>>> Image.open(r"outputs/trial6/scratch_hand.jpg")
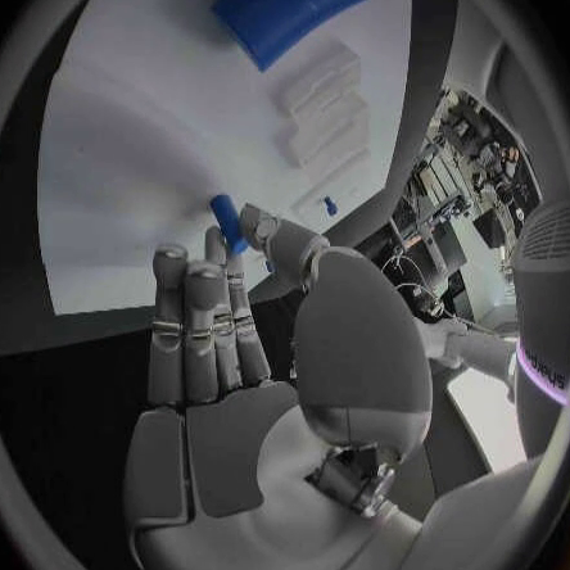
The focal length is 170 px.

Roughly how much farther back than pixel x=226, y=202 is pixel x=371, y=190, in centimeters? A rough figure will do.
15 cm
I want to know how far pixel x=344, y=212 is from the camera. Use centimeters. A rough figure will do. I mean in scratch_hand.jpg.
31 cm
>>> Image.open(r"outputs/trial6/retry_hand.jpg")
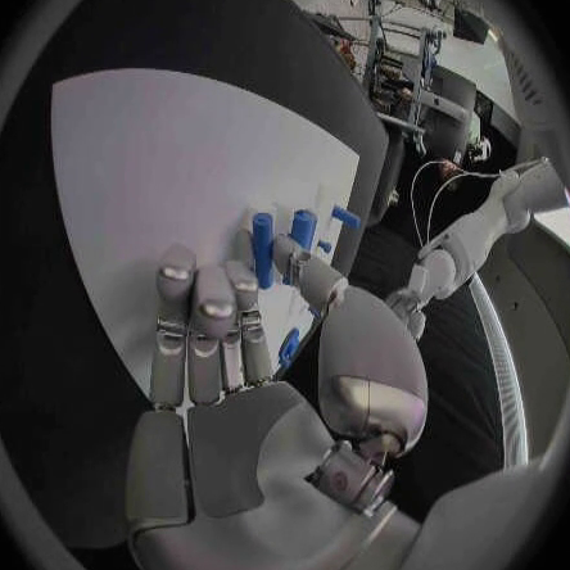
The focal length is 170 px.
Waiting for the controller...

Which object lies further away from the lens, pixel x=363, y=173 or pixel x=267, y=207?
pixel x=363, y=173
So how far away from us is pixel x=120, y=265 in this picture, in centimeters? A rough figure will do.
6 cm
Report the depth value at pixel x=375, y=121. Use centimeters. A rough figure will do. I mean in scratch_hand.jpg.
13 cm
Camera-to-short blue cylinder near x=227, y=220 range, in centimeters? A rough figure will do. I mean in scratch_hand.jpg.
12 cm
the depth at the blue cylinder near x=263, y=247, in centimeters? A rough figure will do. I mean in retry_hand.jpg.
13 cm
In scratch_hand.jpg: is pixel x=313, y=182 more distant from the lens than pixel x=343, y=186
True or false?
false
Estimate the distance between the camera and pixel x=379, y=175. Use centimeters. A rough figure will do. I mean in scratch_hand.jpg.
24 cm
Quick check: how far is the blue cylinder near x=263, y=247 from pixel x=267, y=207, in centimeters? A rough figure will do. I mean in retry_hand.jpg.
3 cm
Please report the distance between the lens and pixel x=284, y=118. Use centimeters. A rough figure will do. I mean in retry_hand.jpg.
11 cm
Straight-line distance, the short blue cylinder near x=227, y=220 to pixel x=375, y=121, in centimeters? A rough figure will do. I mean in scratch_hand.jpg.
17 cm
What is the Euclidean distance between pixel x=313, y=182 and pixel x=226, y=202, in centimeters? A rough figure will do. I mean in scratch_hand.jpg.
11 cm
